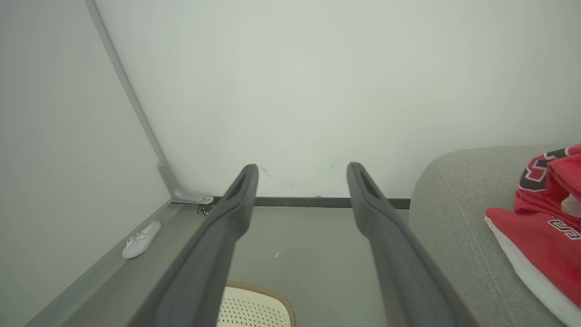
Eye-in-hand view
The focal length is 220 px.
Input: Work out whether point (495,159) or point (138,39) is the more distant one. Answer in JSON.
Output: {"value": "point (138,39)"}
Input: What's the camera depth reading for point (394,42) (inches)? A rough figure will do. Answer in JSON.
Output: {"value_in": 21}
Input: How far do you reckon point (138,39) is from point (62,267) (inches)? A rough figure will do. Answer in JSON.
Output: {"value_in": 28}
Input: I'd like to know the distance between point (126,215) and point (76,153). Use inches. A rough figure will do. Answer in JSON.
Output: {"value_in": 10}
